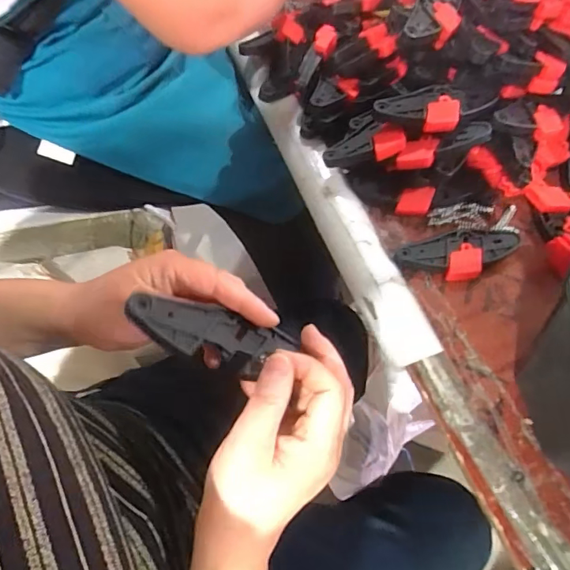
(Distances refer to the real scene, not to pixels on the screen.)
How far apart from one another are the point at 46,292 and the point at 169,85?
29.3 centimetres

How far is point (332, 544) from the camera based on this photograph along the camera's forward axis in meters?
0.461

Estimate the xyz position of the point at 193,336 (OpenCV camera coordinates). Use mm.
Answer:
(-56, 32, 280)

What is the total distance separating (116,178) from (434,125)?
0.336 meters

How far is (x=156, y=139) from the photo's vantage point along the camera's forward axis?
0.501 meters

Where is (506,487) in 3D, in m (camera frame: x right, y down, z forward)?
(0.167, 0.153, 0.344)

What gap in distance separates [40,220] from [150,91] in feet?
0.649

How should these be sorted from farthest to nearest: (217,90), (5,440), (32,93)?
(217,90) → (32,93) → (5,440)

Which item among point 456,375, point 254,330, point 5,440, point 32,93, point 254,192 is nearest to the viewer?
point 5,440

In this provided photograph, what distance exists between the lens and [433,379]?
381 mm

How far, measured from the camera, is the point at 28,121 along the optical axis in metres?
0.437

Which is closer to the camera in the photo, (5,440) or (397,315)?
(5,440)

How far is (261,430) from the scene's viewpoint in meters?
0.262

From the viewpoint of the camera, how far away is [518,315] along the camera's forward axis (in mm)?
418

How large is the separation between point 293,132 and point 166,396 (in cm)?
32.3

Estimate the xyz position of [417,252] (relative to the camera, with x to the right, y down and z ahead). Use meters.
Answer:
(0.126, -0.031, 0.436)

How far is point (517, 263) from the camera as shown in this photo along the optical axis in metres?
0.441

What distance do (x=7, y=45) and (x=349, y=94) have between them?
1.077ft

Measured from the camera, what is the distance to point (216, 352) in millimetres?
308

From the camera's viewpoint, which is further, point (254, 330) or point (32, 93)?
point (32, 93)

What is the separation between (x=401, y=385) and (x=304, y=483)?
0.576m

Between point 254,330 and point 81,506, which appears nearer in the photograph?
point 81,506

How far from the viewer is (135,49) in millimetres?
462
